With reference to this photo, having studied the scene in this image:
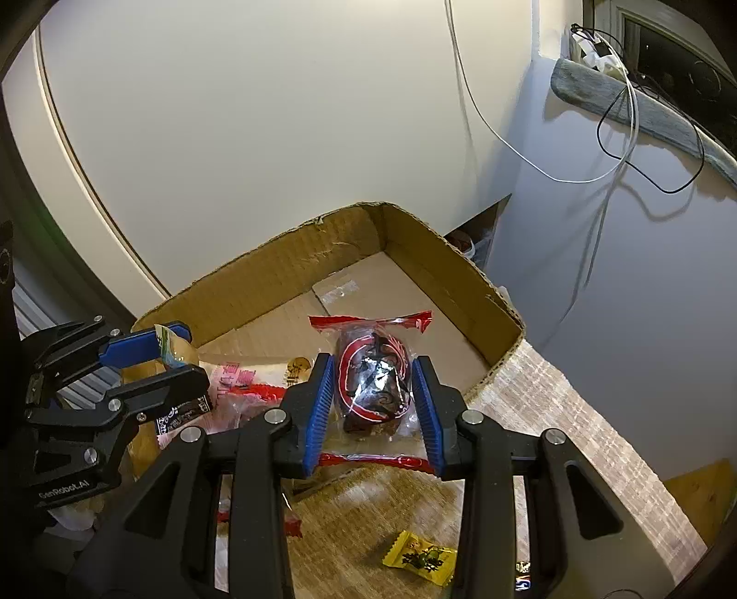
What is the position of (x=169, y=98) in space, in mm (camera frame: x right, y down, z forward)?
(-146, -140, 131)

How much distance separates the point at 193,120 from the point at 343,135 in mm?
146

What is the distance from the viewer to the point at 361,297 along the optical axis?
0.794 feet

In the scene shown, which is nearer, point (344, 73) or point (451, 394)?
point (451, 394)

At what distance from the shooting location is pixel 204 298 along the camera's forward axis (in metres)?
0.21

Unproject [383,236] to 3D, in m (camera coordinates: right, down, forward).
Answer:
(0.012, -0.051, 0.261)

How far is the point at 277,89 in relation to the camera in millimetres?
182

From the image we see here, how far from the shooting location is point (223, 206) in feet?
0.73

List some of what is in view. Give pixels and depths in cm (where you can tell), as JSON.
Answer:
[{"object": "tabletop", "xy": [576, 415], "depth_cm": 15.7}, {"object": "red-trimmed clear packet", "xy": [373, 373]}, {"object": "yellow candy", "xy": [421, 557]}]

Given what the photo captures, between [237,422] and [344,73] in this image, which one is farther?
[344,73]

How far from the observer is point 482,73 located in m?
0.28

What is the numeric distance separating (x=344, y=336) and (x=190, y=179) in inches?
7.48

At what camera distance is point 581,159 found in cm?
36.2

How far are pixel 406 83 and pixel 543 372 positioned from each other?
1.009ft

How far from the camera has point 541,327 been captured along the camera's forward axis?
66.2 centimetres

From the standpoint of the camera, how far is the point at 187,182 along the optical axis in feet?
0.61

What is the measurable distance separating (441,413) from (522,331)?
0.09 metres

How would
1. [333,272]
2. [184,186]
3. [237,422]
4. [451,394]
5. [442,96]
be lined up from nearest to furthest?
[451,394] < [237,422] < [184,186] < [333,272] < [442,96]
